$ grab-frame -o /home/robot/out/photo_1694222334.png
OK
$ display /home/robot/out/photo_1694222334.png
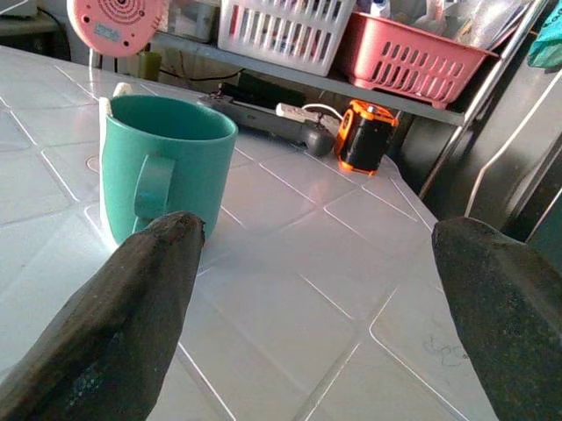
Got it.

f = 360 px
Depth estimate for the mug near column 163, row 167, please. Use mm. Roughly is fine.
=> 185 millimeters
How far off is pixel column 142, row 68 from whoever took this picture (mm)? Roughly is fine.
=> 855 millimeters
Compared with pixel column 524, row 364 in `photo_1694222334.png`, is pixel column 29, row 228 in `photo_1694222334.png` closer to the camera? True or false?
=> False
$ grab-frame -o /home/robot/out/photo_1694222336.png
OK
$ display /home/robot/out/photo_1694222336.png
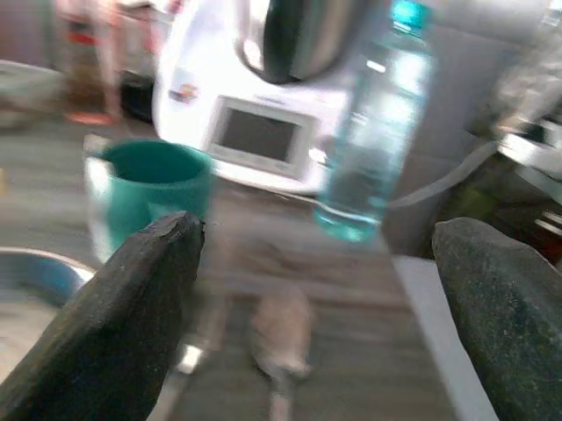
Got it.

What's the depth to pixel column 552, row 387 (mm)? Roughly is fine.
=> 58 millimeters
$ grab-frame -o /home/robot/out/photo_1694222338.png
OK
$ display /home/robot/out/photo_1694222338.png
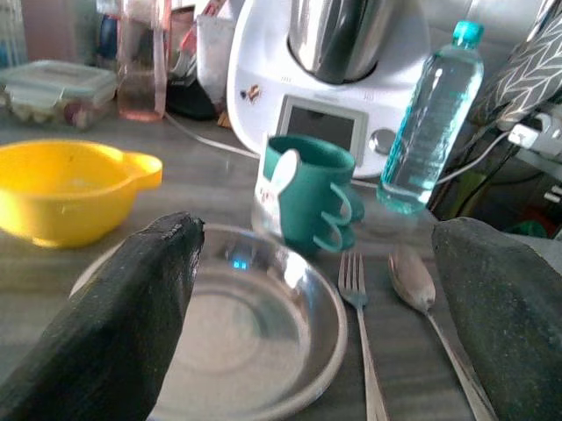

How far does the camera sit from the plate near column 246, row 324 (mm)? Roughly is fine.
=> 234 millimeters
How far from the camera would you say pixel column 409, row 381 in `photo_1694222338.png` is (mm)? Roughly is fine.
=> 227 millimeters
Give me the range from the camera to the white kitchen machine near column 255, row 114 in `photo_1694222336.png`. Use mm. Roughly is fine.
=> 439 millimeters
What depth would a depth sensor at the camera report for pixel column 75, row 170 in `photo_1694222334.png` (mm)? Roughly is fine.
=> 316 millimeters
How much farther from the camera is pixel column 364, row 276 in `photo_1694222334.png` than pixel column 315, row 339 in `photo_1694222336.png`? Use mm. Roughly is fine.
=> 44 millimeters
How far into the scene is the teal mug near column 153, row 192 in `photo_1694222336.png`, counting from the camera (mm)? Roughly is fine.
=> 206 millimeters
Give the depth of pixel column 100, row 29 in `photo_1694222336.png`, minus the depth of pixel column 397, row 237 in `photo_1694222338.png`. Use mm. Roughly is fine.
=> 100 millimeters
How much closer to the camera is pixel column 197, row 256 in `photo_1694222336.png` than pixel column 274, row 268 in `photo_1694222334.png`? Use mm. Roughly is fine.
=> 173 millimeters
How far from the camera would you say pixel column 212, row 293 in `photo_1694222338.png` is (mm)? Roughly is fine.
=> 252 millimeters
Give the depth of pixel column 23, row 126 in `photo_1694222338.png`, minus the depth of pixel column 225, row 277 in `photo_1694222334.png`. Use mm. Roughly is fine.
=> 208 millimeters
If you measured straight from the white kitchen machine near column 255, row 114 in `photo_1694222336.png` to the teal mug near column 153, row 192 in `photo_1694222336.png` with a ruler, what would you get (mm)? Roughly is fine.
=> 259 millimeters
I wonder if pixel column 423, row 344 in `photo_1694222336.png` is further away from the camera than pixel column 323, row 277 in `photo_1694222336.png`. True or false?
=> False
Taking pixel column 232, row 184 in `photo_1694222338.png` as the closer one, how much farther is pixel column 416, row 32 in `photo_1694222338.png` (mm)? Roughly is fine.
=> 121 millimeters
